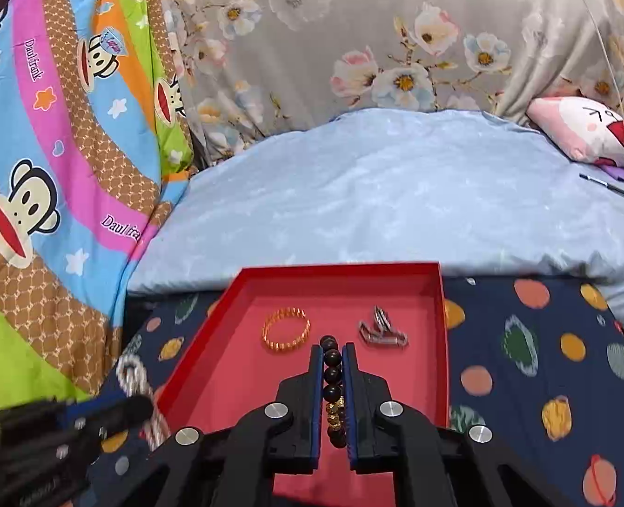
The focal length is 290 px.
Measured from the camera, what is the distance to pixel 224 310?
0.323 meters

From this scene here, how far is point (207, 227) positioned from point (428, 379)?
46.6cm

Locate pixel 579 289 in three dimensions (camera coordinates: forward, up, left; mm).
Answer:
(243, -34, -334)

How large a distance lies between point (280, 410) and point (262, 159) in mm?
892

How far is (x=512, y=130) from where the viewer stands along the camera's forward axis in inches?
28.60

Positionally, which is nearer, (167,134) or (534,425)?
(534,425)

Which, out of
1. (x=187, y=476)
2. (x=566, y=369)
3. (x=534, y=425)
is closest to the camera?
(x=187, y=476)

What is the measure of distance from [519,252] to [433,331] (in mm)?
154

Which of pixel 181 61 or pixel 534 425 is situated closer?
pixel 534 425

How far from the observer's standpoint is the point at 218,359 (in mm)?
299

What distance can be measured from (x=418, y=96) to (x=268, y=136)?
1.930 ft

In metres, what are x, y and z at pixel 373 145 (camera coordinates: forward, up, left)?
(0.755, 0.305, -0.166)

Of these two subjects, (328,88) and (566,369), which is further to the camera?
(328,88)

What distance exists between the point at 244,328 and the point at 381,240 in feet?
0.679

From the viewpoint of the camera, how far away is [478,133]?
0.733 metres

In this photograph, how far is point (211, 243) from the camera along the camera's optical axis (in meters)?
0.474

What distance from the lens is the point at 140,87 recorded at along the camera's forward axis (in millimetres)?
682

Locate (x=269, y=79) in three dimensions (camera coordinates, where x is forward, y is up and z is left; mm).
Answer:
(913, 642, 164)

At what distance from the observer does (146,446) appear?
21.7 centimetres

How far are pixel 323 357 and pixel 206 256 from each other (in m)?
0.371

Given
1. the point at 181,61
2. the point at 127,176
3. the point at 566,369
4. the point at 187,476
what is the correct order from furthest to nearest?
1. the point at 181,61
2. the point at 127,176
3. the point at 566,369
4. the point at 187,476

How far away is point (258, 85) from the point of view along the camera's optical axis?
0.935m

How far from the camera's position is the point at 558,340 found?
0.204 meters
